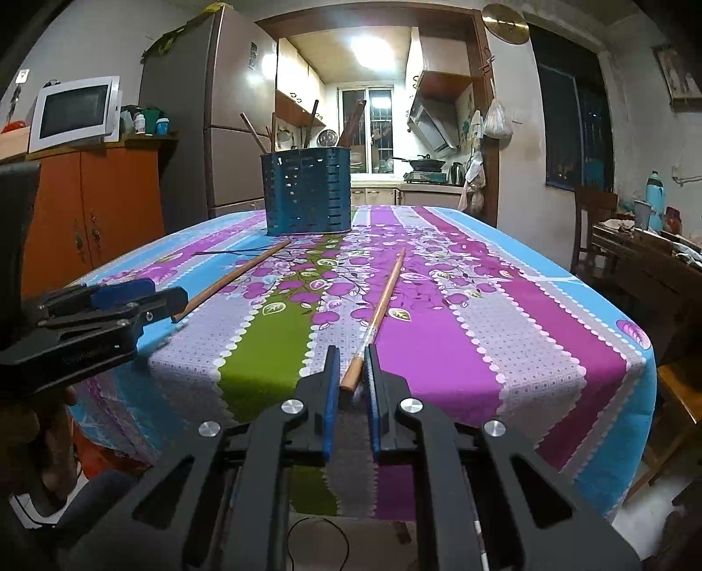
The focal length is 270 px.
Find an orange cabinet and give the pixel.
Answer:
(96, 211)

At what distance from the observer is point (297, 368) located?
0.133 meters

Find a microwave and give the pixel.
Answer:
[74, 107]

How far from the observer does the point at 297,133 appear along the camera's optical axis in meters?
3.150

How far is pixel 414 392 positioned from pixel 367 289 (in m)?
0.120

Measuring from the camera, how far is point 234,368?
131 mm

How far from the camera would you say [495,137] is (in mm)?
1225

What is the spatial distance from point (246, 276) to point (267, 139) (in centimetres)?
135.6

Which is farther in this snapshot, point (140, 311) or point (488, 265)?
point (488, 265)

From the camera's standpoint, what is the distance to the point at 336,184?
400 mm

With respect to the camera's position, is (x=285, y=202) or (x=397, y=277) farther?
(x=285, y=202)

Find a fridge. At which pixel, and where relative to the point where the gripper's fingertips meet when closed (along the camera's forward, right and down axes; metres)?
(228, 114), offset (0.788, -0.549, -0.815)

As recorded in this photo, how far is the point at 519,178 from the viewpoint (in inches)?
52.00

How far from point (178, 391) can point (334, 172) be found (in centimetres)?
36.6

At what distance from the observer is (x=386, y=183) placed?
3103mm

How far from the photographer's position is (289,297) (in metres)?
0.211

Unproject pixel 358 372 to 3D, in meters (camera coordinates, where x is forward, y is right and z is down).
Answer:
(0.125, 0.003, 0.039)

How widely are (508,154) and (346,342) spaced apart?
169.5cm

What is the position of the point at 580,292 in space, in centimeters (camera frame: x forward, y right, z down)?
(20.4, 23.6, 0.2)

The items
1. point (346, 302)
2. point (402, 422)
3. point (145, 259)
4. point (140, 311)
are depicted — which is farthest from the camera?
point (145, 259)
